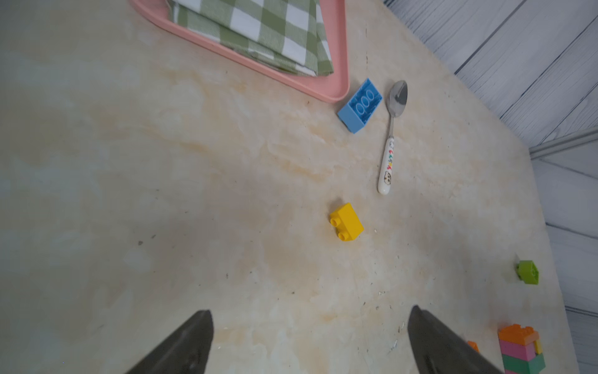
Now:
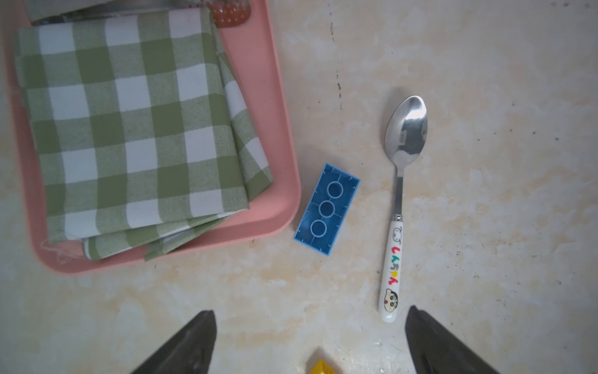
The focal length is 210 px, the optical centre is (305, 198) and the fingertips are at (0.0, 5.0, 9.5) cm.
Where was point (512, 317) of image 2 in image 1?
[435, 224]
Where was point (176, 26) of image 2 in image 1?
out of view
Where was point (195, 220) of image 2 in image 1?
[280, 57]
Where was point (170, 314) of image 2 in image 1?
[229, 115]
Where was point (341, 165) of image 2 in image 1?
[373, 87]
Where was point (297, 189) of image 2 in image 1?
[347, 85]
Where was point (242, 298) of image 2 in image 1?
[292, 136]
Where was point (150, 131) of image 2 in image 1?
out of view
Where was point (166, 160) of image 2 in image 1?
[270, 8]
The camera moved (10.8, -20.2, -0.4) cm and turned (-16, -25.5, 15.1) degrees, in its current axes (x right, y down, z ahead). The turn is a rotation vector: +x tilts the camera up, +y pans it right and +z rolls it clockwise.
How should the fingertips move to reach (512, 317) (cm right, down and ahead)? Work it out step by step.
Match in image 1: (435, 224)
Lens distortion: small
Corrected for the turn = (435, 224) rotated by (16, 25.5, -15.1) degrees = (636, 87)
Parallax in y = 87 - 317 = -230 px
Pixels from centre = 87 - 198 = -111 px
Depth = (focal length · move down - pixels from centre · move ahead) / parallax = (210 · (-20.2) - (-111) · (-0.4)) / (-230) = (-4242 - 44.4) / (-230) = -4286.4 / (-230) = 18.6 cm
Right of the camera ≈ 18.4 cm
Down from the camera ≈ 9.9 cm
From the fingertips = (right, down, depth) - fingertips = (18.4, 9.9, 18.6) - (0.0, 5.0, 9.5) = (18.4, 4.9, 9.1) cm
If I closed now, would that point be between the fingertips? no
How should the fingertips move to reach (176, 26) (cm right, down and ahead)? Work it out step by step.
Match in image 1: out of view, so can't triangulate
Depth ≈ 16.6 cm
Right of the camera ≈ -10.3 cm
Down from the camera ≈ -12.8 cm
From the fingertips = (right, down, depth) - fingertips = (-10.3, -12.8, 16.6) - (0.0, 5.0, 9.5) = (-10.3, -17.8, 7.1) cm
If I closed now, would that point be between the fingertips? no
